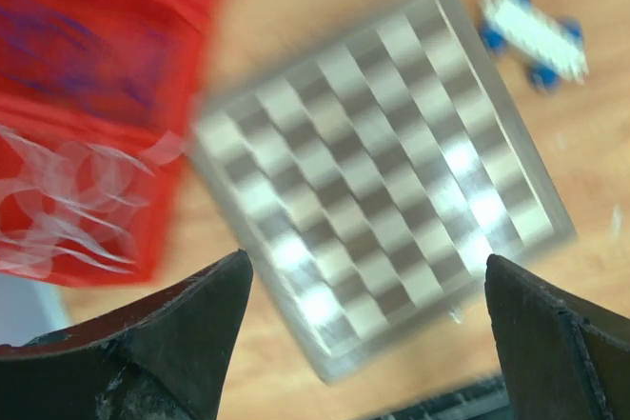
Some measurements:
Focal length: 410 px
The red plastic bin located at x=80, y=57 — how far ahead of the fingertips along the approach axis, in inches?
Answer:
10.4
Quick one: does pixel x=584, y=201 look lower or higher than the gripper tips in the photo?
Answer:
higher
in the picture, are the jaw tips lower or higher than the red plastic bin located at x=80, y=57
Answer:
lower
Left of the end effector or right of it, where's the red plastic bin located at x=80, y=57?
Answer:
left
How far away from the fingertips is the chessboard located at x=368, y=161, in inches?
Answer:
9.5
